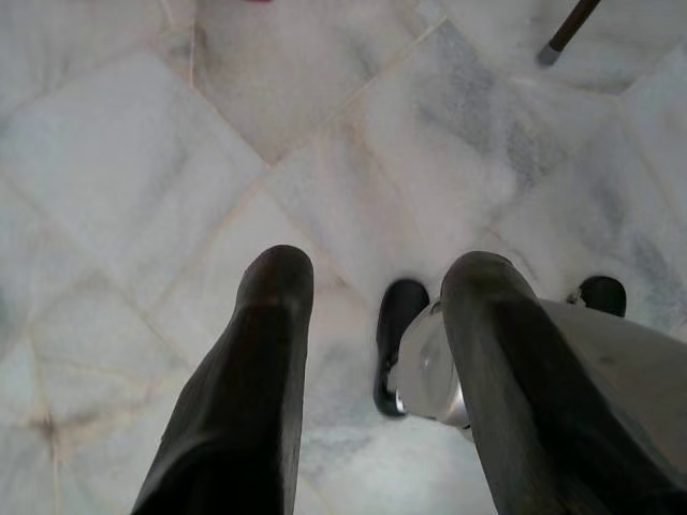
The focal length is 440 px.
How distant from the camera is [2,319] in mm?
659

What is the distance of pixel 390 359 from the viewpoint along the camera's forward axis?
60.1 cm

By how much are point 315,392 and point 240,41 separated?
1.734 ft

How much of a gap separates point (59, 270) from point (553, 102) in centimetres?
77.5

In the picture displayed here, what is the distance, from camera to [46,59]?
2.119 feet

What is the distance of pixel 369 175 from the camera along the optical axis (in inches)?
25.03

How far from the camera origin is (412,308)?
0.61 metres

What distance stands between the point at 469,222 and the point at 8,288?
70.2 centimetres

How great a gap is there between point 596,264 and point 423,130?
0.32 m

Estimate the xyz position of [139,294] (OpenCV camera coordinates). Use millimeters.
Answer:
(-311, 57, 651)

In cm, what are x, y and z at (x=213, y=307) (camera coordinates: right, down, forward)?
(-19.8, 7.6, 64.8)

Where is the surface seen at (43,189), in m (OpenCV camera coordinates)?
(-0.457, -0.102, 0.651)

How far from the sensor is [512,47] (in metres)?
0.62

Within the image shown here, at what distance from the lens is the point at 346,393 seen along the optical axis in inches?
25.12

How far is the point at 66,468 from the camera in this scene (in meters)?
0.67

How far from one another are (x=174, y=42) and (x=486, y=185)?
50.6 centimetres

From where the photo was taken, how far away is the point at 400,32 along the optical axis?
0.63 metres

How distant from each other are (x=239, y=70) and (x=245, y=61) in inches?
0.59
